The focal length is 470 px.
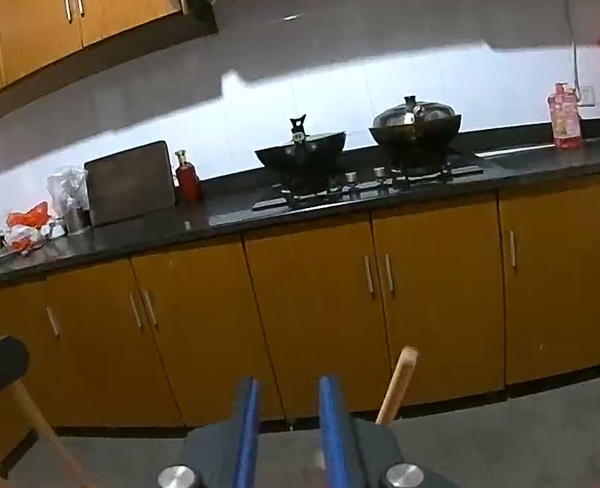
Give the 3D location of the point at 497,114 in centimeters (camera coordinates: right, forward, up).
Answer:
(79.4, 169.7, 53.0)

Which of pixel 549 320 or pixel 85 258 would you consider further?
pixel 85 258

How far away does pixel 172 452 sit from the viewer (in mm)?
1495

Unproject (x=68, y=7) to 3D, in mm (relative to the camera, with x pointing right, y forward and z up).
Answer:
(-855, 1418, 902)

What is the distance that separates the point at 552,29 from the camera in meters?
1.577

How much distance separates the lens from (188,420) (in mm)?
1548

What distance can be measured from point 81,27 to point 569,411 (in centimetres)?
214.7

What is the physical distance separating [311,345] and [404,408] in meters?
0.400

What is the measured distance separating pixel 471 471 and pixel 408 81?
1403 millimetres

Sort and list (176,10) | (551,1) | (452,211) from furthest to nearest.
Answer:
(551,1), (176,10), (452,211)

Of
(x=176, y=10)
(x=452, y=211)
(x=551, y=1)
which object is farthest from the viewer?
(x=551, y=1)

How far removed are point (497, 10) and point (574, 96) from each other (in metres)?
0.462

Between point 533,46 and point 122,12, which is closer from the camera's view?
point 122,12

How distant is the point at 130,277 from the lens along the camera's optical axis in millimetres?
1424

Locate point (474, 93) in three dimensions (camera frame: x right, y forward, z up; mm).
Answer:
(694, 1690, 608)

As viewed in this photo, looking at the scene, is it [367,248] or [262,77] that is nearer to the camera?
[367,248]

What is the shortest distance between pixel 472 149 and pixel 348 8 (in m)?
0.747

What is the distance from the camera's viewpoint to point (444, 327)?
4.441 feet

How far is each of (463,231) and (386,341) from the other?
0.406 metres

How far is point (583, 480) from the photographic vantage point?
95.3cm

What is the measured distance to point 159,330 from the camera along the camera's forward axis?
57.53 inches

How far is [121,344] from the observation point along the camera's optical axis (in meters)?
1.494

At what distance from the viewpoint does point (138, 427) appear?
1598 millimetres
